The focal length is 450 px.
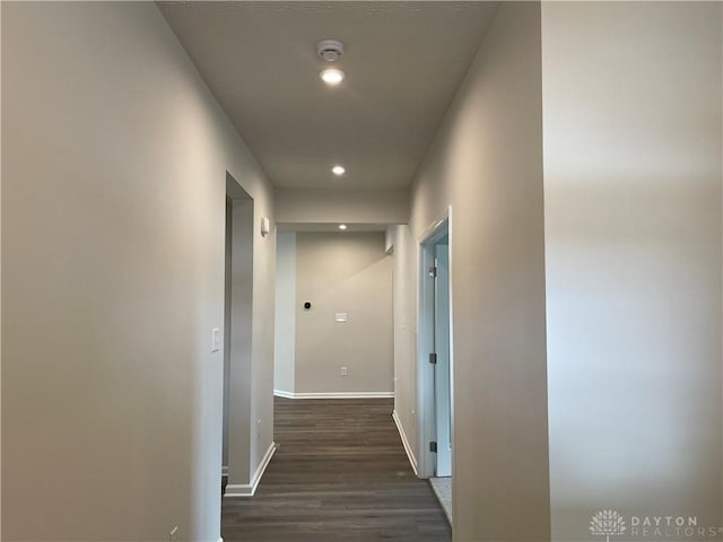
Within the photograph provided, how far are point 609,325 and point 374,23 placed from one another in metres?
1.38

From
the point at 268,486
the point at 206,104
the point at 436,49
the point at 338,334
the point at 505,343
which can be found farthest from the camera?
the point at 338,334

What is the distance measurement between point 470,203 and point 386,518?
2.23m

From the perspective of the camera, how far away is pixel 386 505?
3229 mm

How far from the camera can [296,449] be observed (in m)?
4.46

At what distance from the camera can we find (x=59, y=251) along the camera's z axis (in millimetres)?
1091

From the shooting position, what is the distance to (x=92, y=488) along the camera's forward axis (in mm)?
1266

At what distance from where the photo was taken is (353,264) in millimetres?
6945

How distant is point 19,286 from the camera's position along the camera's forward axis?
96 cm

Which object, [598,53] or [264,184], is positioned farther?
[264,184]

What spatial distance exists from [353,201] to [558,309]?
343cm

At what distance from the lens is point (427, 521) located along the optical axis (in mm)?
3004

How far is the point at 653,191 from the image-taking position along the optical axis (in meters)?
1.29

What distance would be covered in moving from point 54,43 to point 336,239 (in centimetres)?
590

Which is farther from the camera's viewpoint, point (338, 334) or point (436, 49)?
point (338, 334)

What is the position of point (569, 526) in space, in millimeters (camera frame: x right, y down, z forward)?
(573, 703, 1228)

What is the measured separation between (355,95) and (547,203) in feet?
4.81

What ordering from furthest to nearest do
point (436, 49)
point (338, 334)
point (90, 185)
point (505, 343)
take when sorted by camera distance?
point (338, 334), point (436, 49), point (505, 343), point (90, 185)

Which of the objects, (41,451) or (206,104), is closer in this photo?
(41,451)

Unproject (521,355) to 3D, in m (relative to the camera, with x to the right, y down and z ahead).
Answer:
(0.52, 0.27, 1.45)

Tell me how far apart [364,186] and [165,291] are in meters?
2.93

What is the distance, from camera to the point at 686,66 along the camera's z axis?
4.28 ft

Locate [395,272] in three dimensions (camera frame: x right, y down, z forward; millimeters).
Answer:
(473, 23, 6129)
